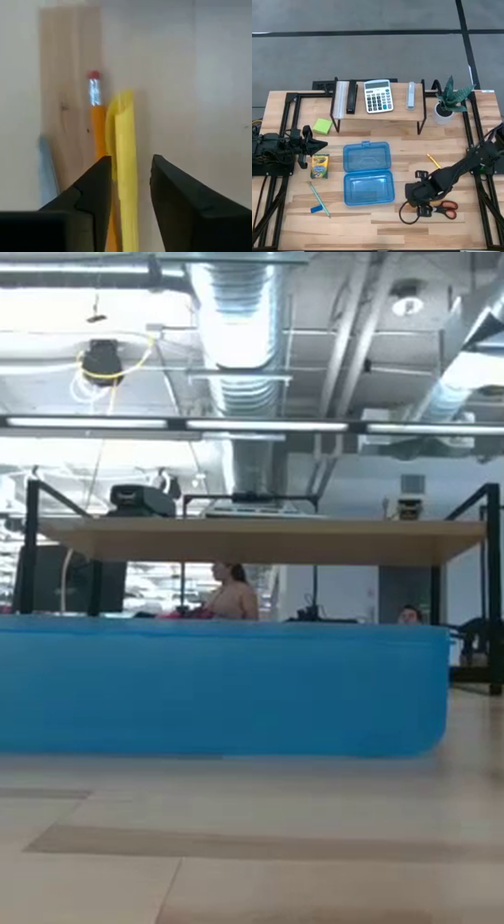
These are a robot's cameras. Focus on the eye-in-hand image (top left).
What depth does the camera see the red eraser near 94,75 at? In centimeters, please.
Its depth is about 13 cm.
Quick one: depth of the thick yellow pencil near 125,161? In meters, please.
Roughly 0.12 m from the viewpoint.
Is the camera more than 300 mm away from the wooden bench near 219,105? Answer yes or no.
no
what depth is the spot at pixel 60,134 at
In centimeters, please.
Around 13 cm.
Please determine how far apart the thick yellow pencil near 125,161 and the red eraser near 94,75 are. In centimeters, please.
Looks like 5 cm.
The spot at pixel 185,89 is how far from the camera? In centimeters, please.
About 13 cm.
